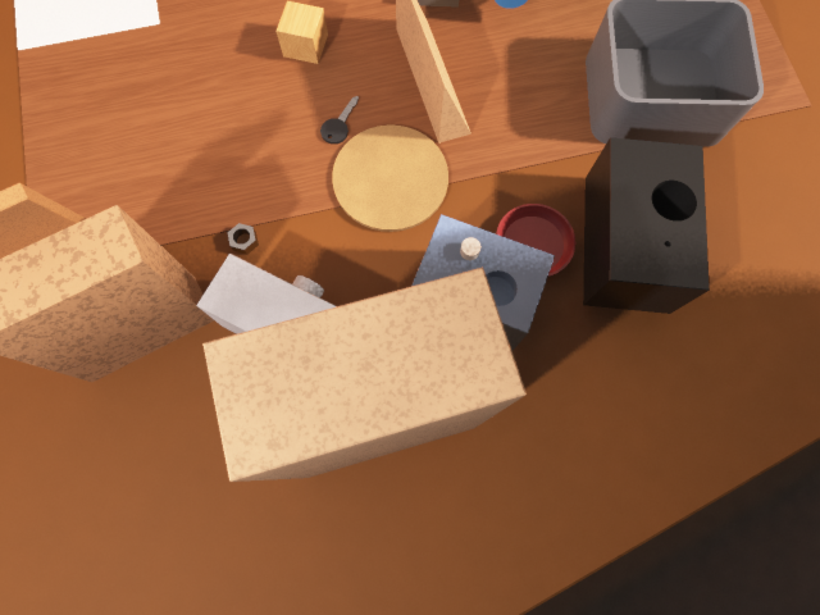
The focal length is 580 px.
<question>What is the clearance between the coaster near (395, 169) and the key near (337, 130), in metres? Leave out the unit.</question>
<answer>0.005</answer>
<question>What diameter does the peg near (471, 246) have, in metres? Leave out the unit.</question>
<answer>0.012</answer>
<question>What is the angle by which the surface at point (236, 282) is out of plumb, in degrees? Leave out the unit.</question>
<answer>90</answer>
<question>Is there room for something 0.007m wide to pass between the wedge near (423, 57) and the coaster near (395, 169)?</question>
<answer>No.</answer>
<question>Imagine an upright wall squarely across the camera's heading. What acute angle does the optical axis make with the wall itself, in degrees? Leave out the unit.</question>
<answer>16</answer>
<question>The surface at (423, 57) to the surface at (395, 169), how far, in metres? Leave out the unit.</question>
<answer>0.085</answer>
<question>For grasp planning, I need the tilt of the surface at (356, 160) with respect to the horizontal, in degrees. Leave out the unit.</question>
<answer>0</answer>
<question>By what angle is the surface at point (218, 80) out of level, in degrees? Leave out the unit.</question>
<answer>0</answer>
